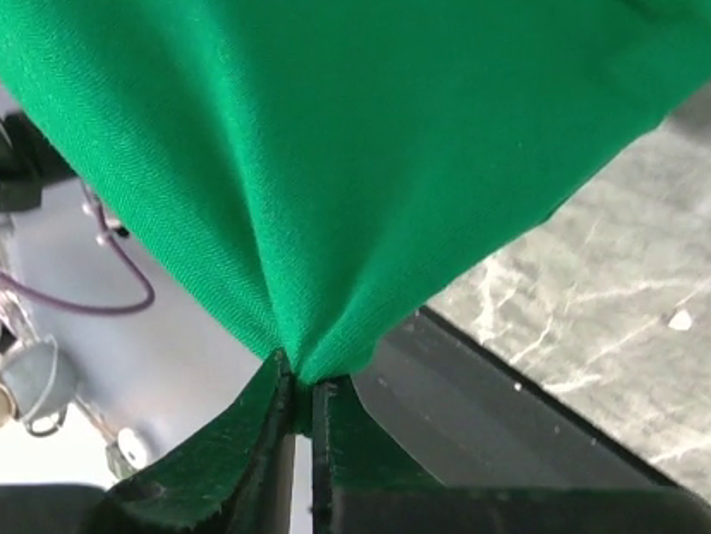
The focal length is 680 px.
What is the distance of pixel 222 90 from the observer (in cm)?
16.2

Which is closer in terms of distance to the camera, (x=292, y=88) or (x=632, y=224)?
(x=292, y=88)

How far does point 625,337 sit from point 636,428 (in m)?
0.045

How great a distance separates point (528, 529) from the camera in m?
0.032

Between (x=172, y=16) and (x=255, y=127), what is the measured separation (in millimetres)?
38

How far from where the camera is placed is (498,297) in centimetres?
32.3

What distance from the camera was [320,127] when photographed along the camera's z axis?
16.4 cm

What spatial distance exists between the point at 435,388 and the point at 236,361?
0.217 metres

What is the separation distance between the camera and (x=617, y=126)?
19.8cm

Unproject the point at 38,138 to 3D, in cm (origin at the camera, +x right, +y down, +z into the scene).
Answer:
(-23.5, -9.5, 49.0)

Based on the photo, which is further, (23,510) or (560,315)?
(560,315)

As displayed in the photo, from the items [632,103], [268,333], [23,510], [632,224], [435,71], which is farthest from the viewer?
[632,224]

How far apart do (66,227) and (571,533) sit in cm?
73.8

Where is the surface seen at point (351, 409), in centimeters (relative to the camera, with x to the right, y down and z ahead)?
(-0.1, 2.2, 10.3)

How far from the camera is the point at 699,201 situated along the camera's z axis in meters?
0.240

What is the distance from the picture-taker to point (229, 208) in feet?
0.515

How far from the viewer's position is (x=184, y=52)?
16.5cm
